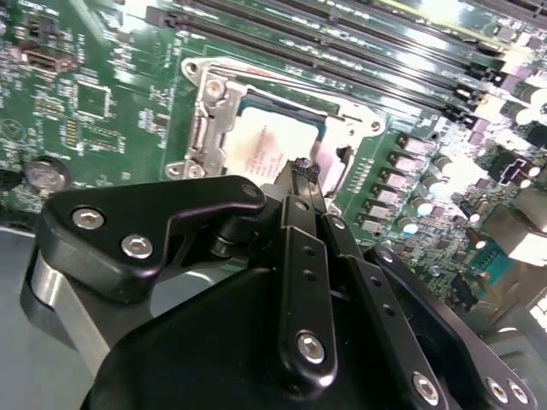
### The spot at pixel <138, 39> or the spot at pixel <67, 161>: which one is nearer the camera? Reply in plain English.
The spot at pixel <138, 39> and the spot at pixel <67, 161> differ in depth, and the closer of them is the spot at pixel <138, 39>.

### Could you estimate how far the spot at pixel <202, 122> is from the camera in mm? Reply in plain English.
The camera sees the spot at pixel <202, 122> at a depth of 166 mm.

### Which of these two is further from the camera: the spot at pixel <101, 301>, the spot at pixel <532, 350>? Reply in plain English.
In terms of distance to the camera, between the spot at pixel <101, 301> and the spot at pixel <532, 350> the larger belongs to the spot at pixel <532, 350>.

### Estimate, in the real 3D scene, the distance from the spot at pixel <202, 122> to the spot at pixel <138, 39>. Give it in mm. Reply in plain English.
The distance of the spot at pixel <202, 122> from the spot at pixel <138, 39> is about 45 mm.

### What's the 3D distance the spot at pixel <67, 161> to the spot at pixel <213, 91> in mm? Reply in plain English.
The estimated distance from the spot at pixel <213, 91> to the spot at pixel <67, 161> is 94 mm.

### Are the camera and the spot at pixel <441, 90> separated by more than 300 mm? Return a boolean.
False

